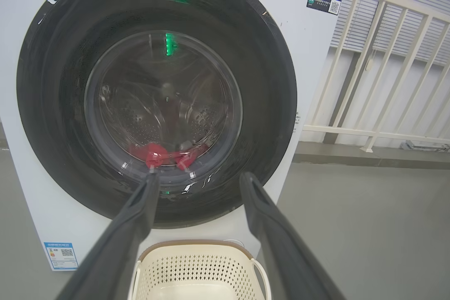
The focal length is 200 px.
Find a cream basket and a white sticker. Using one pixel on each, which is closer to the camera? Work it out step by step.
Cream basket: at (187, 270), depth ≈ 59.1 cm
White sticker: at (61, 253), depth ≈ 53.1 cm
Compare the depths: 53.1 < 59.1
Closer: white sticker
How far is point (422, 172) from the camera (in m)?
1.613
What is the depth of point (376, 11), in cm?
117.2
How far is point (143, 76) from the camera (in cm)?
41.0
